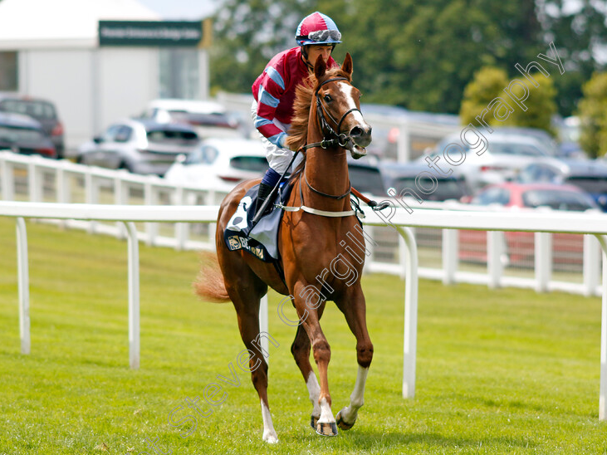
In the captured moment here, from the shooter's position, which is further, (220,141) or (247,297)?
(220,141)

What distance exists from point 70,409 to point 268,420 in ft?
4.51

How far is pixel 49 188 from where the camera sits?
18688 millimetres

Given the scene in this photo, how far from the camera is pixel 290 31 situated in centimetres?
6974

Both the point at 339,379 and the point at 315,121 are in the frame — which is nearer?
the point at 315,121

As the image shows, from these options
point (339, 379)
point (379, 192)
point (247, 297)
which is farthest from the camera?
point (379, 192)

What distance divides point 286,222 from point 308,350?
850 millimetres

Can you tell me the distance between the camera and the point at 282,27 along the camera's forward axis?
229 ft

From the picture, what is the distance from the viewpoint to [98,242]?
56.8 ft

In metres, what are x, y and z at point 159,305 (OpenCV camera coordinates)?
(-1.74, 0.94, 11.92)

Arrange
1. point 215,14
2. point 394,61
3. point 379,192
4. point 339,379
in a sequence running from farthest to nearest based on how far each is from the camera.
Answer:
point 215,14
point 394,61
point 379,192
point 339,379

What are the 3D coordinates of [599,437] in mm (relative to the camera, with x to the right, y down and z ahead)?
(1624, 1152, 5432)

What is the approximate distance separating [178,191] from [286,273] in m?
11.4

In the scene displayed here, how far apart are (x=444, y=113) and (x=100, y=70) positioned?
30433 millimetres

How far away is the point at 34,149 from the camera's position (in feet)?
77.0

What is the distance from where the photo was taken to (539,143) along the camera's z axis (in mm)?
34047

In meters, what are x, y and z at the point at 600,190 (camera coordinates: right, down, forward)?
(6.29, -0.78, 20.93)

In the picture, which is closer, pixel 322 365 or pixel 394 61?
pixel 322 365

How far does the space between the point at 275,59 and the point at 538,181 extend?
18197 mm

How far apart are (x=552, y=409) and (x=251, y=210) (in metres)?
2.36

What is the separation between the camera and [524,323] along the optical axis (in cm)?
1160

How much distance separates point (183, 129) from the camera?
2393 cm

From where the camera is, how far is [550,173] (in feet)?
74.6
